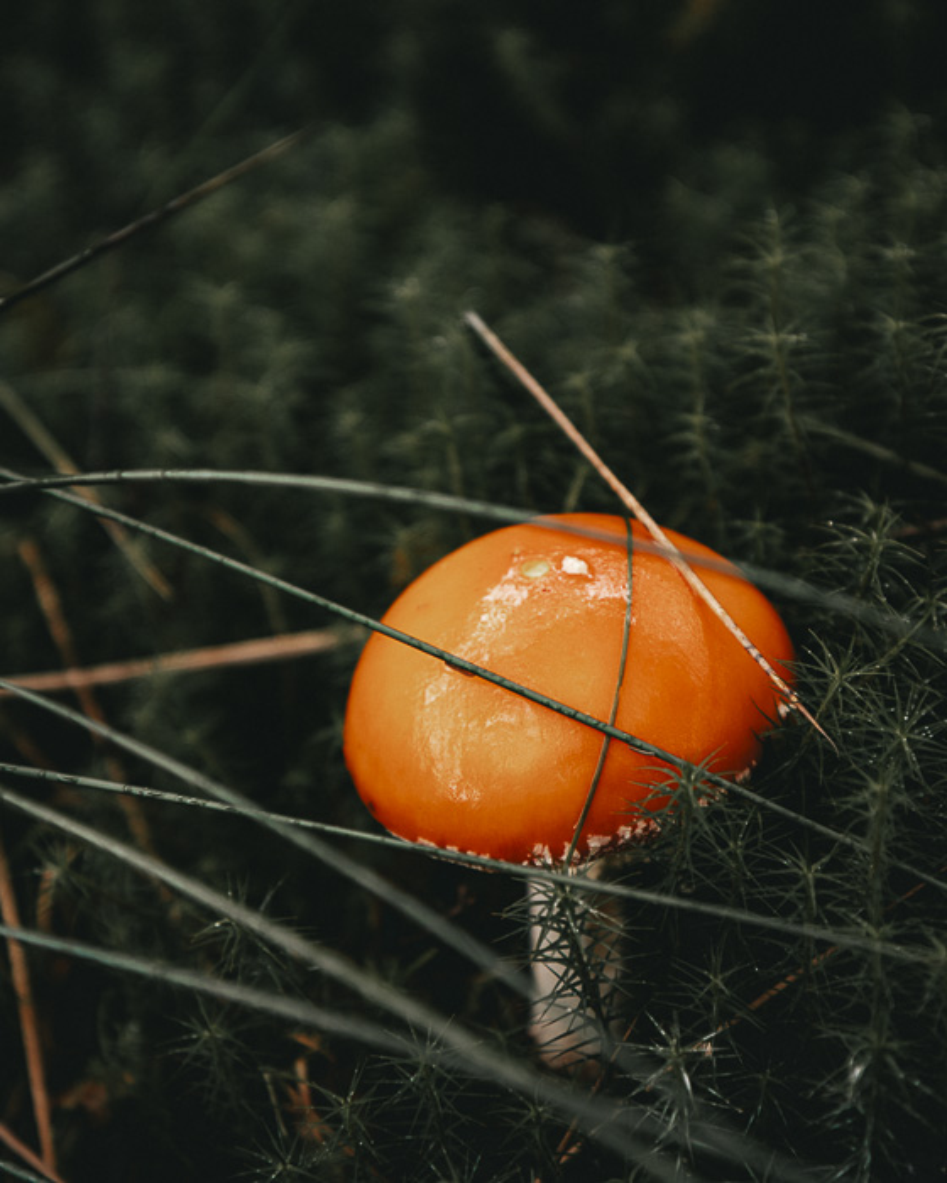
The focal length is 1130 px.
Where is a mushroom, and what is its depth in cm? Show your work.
Location: (574, 661)
Edges: (426, 844), (706, 550)
Size in pixels = sqrt((706 - 426)**2 + (844 - 550)**2) = 406 px
True size ~ 4.3 cm
Depth = focal length * true size / size in pixels = 1130 * 4.3 / 406 = 12.0 cm
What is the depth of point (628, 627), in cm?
11.7
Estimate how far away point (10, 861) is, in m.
0.167
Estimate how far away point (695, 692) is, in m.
0.116
